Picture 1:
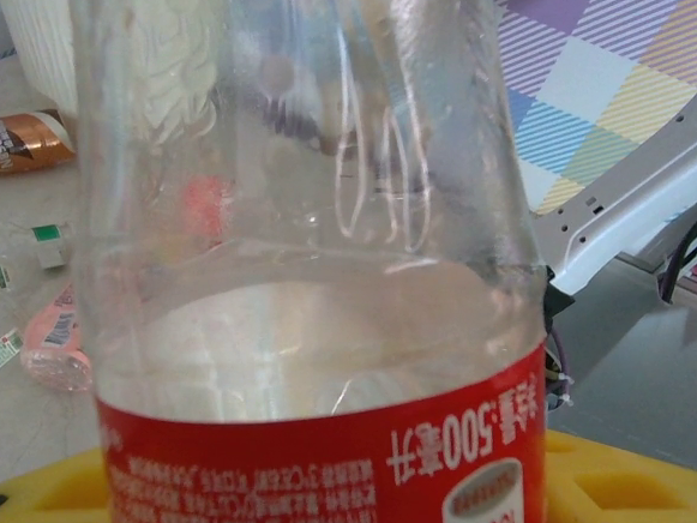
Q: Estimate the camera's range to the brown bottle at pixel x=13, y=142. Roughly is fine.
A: 50 centimetres.
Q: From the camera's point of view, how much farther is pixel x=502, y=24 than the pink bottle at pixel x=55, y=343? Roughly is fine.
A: 25 centimetres.
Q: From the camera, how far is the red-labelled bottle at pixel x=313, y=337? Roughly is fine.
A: 4 centimetres.
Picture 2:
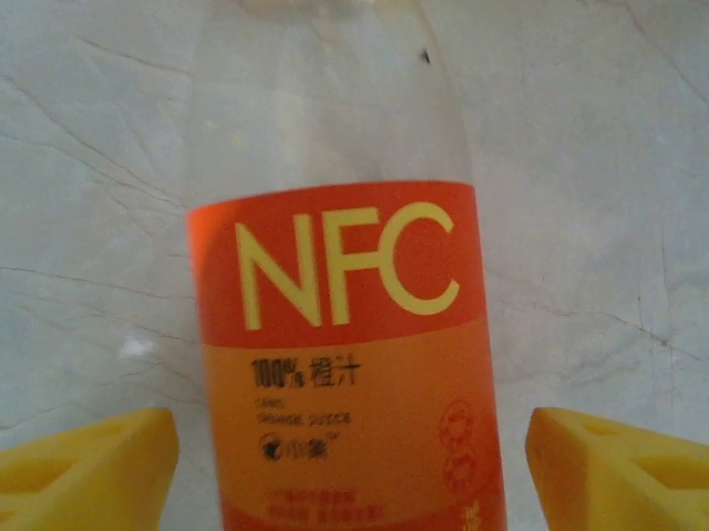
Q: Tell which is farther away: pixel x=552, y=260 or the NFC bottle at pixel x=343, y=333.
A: Pixel x=552, y=260.
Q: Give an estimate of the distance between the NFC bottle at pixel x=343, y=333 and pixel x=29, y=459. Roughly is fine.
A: 6 centimetres.
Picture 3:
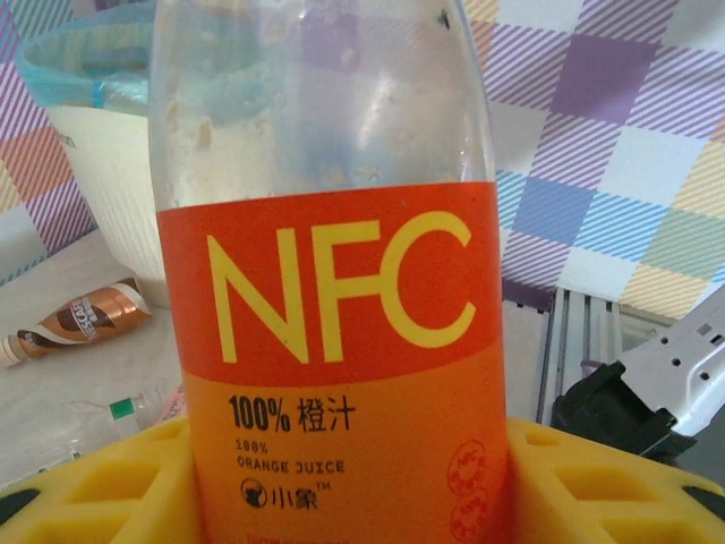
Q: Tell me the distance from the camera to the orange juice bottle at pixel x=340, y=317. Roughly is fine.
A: 6 centimetres.
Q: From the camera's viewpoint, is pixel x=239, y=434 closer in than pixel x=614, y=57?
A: Yes.
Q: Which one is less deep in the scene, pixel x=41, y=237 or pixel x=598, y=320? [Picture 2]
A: Pixel x=41, y=237.
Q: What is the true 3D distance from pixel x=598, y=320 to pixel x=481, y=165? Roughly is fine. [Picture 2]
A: 6 centimetres.
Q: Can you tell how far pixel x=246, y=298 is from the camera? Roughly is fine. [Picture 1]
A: 5 centimetres.
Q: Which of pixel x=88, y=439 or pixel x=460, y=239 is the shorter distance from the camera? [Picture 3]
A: Pixel x=460, y=239.
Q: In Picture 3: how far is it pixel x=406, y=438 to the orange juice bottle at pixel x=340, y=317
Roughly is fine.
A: 2 centimetres.
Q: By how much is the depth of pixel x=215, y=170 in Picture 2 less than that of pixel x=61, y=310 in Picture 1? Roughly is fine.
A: 26 centimetres.
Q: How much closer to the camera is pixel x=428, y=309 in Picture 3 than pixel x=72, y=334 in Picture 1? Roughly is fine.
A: 30 centimetres.
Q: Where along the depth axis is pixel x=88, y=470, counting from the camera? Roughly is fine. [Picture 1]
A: 7 centimetres.
